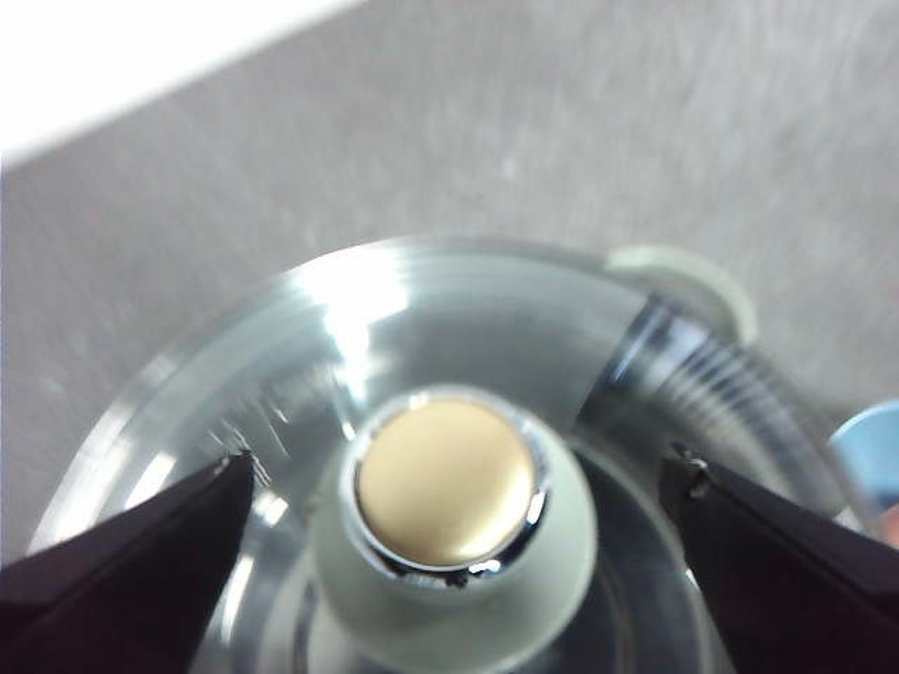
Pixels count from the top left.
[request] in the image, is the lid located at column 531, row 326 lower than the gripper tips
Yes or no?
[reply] No
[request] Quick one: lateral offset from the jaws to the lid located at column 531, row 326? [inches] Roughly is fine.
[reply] right 1
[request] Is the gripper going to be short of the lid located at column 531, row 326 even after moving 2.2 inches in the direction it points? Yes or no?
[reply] Yes
